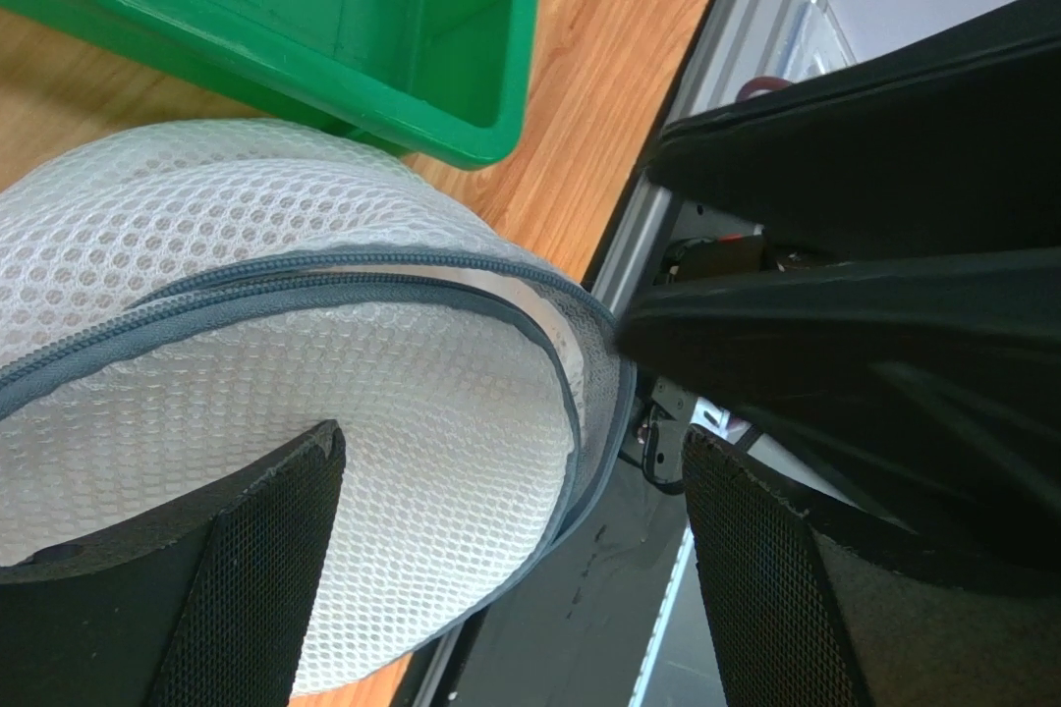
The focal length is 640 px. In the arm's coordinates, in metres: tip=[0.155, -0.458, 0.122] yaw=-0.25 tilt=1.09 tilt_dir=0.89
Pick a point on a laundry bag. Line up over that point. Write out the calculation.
Laundry bag: pixel (223, 286)
Where the gripper would land: (324, 424)
Error right in the image ≈ -0.064 m
Error up in the image ≈ 0.029 m
Image right, in the arm's axes = (cos(yaw), sin(yaw)) = (cos(-0.25), sin(-0.25)) = (0.969, -0.247)
Image up, in the arm's axes = (-sin(yaw), cos(yaw)) = (0.247, 0.969)
Move = error right * image right + error up * image up = -0.064 * (0.969, -0.247) + 0.029 * (0.247, 0.969) = (-0.055, 0.044) m
Goal = tip + move = (0.155, -0.458) + (-0.055, 0.044) = (0.100, -0.414) m
Distance to move = sqrt((-0.055)^2 + 0.044^2) = 0.070 m
Already lined up (within 0.02 m)? 0.070 >= 0.02, so no
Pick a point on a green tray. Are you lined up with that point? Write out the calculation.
Green tray: pixel (402, 106)
Where the gripper would land: (324, 424)
Error right in the image ≈ -0.006 m, ignoring height (the point only appears right of the landing spot because of the viewpoint)
Error up in the image ≈ 0.096 m
Image right, in the arm's axes = (cos(yaw), sin(yaw)) = (cos(-0.25), sin(-0.25)) = (0.969, -0.247)
Image up, in the arm's axes = (-sin(yaw), cos(yaw)) = (0.247, 0.969)
Move = error right * image right + error up * image up = -0.006 * (0.969, -0.247) + 0.096 * (0.247, 0.969) = (0.018, 0.095) m
Goal = tip + move = (0.155, -0.458) + (0.018, 0.095) = (0.173, -0.363) m
Distance to move = sqrt(0.018^2 + 0.095^2) = 0.097 m
Lined up (within 0.02 m)? 0.097 >= 0.02, so no
